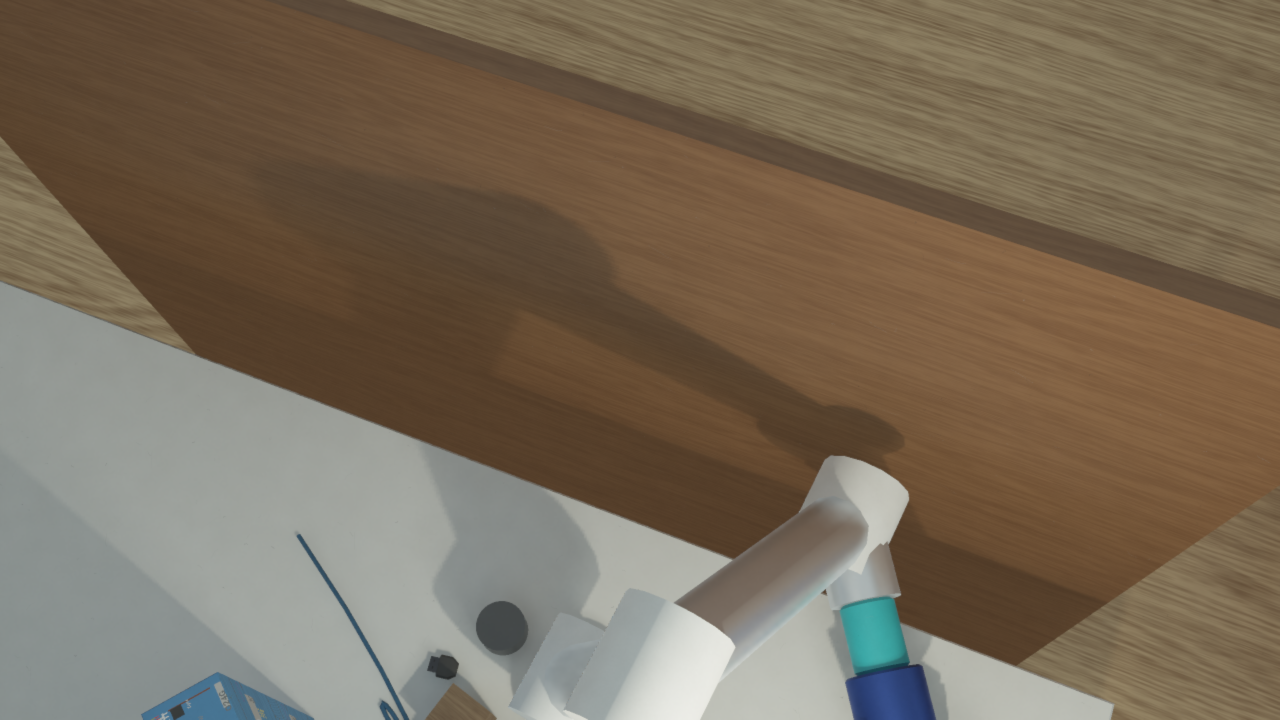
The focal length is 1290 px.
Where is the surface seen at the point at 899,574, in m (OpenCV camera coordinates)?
(0.318, 0.262, 1.581)

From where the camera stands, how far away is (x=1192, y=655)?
187.9 cm

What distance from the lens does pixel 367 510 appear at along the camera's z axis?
4.160ft

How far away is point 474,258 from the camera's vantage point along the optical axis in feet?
3.922

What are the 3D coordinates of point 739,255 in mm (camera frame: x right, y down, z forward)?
(76, -80, 985)

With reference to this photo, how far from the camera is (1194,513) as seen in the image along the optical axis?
42.84 inches

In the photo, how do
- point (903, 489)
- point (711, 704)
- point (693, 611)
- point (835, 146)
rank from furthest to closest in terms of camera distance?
point (835, 146)
point (711, 704)
point (903, 489)
point (693, 611)

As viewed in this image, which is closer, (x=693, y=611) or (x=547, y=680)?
(x=693, y=611)

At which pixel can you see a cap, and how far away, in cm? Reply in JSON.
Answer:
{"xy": [502, 628], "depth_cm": 119.3}

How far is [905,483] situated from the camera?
50.78 inches

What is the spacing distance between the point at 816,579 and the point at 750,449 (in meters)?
0.394

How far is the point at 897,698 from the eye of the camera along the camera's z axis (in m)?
1.047

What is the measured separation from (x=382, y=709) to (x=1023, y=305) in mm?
686

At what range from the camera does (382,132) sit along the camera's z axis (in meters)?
1.032

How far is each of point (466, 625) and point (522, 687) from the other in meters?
0.175

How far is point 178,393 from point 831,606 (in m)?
0.695

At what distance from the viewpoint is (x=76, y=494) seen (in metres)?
1.283

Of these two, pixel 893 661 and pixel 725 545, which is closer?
pixel 893 661
